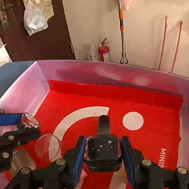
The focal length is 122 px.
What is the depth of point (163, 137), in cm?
16.0
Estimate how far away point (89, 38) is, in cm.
124.2
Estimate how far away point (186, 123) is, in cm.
16.4
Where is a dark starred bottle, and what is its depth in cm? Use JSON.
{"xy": [104, 149], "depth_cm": 10.3}
